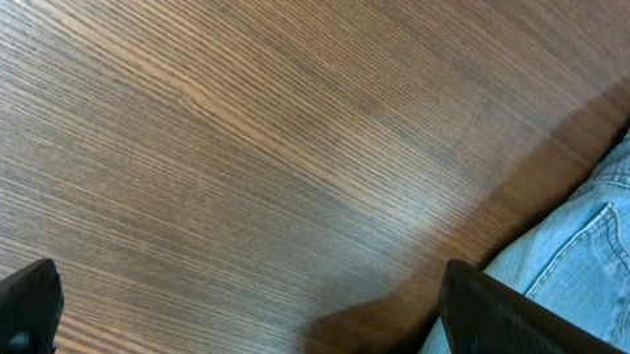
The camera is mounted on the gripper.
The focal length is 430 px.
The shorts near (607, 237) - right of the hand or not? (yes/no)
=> yes
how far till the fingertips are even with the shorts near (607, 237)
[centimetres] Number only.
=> 14.8
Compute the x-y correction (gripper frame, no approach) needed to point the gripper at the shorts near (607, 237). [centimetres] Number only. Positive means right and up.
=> 23.4, -11.3
